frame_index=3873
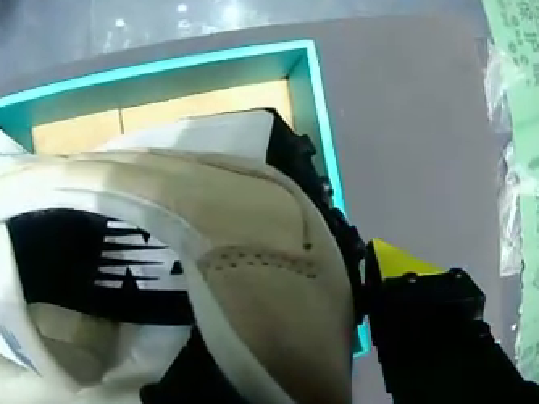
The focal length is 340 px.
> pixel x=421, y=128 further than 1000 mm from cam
nope
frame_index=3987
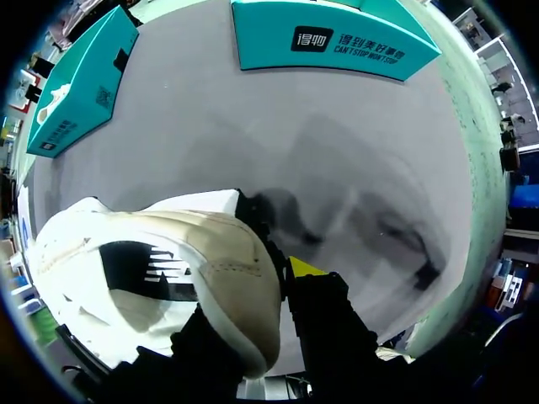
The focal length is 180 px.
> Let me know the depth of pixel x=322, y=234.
253 mm
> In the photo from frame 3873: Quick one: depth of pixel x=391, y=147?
418 mm
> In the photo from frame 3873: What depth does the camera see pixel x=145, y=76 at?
262 mm
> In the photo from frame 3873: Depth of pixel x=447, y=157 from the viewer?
427 mm
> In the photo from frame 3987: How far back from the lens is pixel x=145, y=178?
237 mm
